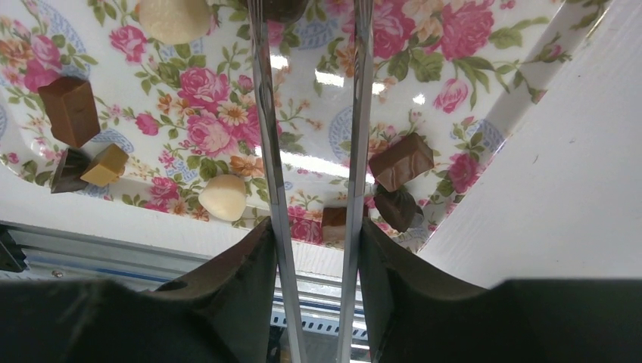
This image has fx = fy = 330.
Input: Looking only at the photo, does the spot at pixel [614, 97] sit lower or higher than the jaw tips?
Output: higher
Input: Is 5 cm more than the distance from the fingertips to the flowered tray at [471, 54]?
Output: no
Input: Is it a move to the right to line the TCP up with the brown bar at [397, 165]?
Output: yes
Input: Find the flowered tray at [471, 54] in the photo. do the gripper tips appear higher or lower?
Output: lower
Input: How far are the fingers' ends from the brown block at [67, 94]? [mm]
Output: about 150 mm
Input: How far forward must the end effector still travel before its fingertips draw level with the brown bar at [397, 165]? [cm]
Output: about 5.0 cm
